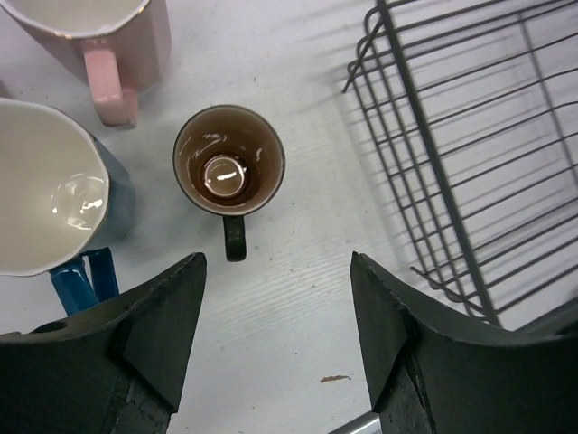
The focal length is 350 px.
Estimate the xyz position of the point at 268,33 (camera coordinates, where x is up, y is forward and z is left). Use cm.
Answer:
(16.1, 30.3, 2.3)

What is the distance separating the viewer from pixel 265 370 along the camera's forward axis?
0.956 ft

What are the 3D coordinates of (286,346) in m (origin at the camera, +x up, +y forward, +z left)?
(-0.107, 0.296, 0.007)

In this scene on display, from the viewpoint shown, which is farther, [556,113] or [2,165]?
[556,113]

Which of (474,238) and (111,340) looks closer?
(111,340)

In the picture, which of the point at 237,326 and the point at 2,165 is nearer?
the point at 2,165

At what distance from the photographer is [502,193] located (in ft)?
1.148

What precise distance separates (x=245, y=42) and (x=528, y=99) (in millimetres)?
294

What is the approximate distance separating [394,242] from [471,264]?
4.32 inches

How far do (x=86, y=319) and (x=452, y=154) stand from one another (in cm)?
33.7

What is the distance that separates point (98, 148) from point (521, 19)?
16.54 inches

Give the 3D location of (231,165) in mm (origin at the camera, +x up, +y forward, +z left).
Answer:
(44, 287, 51)

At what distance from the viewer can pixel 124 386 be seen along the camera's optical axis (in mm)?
79

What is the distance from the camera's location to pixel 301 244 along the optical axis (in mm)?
302

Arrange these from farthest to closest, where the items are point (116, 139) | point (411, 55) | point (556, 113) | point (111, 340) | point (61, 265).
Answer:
point (556, 113)
point (411, 55)
point (116, 139)
point (61, 265)
point (111, 340)

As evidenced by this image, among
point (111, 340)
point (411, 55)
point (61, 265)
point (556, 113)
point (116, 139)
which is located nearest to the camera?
point (111, 340)

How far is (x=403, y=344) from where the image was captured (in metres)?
0.082

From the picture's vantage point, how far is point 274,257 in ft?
0.972

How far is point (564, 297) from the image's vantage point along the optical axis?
36.3 centimetres

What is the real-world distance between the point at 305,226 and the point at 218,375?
141 millimetres

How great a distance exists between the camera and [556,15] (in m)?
0.374

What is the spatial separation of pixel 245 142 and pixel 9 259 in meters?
0.154

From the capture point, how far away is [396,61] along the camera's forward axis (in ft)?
0.679
